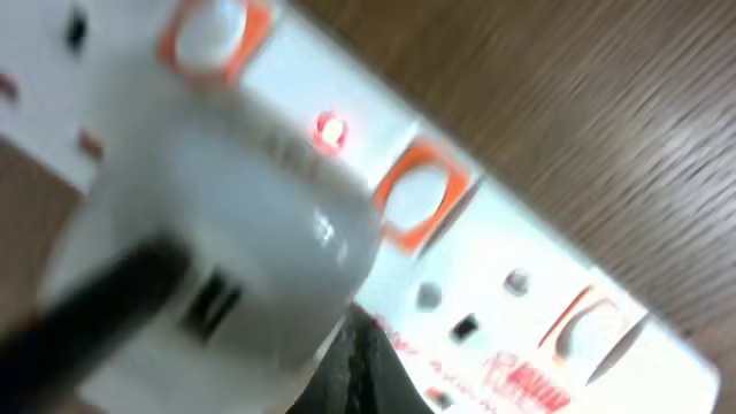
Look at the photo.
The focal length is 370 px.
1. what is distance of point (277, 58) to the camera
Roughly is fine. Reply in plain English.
Roughly 3 inches.
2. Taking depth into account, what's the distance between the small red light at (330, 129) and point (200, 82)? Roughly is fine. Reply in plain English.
Close to 1 inch.
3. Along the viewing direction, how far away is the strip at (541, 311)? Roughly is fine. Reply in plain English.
Close to 3 inches.
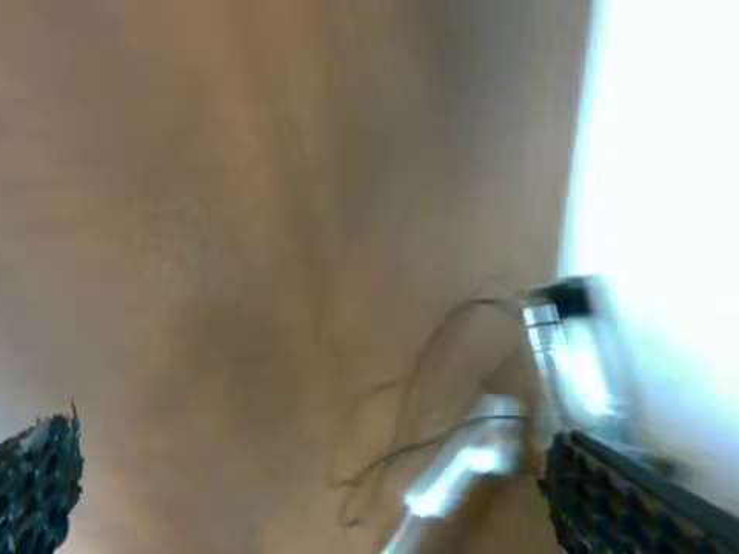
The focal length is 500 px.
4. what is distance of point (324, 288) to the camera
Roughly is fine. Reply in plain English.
Roughly 15 inches.
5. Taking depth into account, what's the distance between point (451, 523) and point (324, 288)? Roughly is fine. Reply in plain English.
Close to 26 inches.
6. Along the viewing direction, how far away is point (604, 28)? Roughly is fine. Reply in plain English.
Close to 23 inches.
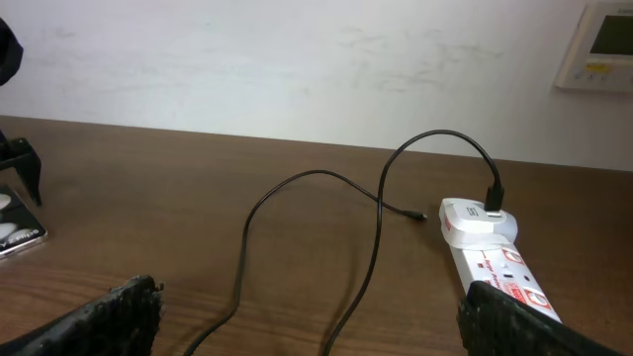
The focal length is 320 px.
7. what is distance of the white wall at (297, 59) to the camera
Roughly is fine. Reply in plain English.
Roughly 22 inches.
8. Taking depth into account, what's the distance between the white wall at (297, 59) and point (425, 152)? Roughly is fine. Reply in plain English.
Close to 12 inches.
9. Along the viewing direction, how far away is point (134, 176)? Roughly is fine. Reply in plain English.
Close to 19 inches.
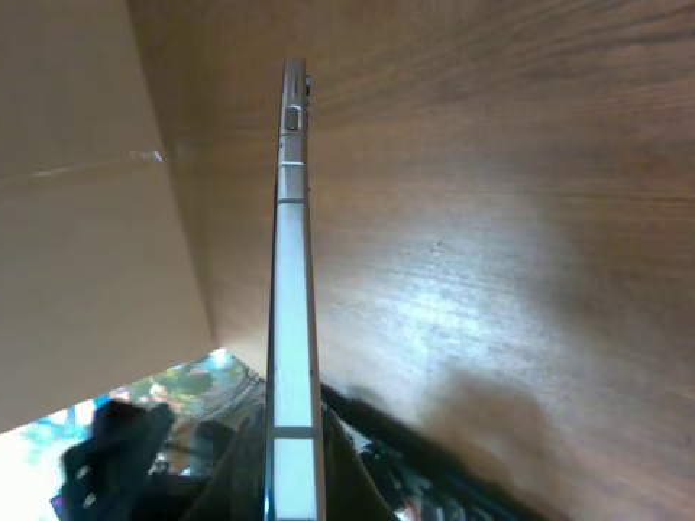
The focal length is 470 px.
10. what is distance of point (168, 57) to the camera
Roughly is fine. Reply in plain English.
Roughly 27 inches.
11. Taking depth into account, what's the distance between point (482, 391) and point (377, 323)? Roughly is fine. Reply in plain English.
Close to 5 inches.
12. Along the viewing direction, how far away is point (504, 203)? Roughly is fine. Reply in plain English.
Close to 12 inches.
